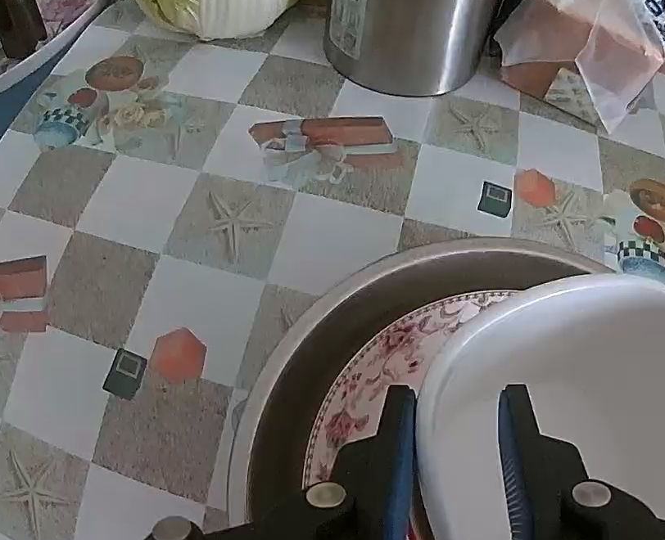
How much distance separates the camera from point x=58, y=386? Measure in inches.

It's roughly 9.8 inches from the lens.

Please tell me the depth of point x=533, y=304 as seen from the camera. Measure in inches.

Approximately 5.0 inches.

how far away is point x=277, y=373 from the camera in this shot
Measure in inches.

7.8 inches.

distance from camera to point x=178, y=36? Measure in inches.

It's 15.0 inches away.

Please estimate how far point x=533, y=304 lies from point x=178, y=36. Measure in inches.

It's about 14.8 inches.

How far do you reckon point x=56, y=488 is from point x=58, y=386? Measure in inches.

About 2.2 inches, straight-line.

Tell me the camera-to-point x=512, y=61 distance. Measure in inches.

That's 13.0 inches.

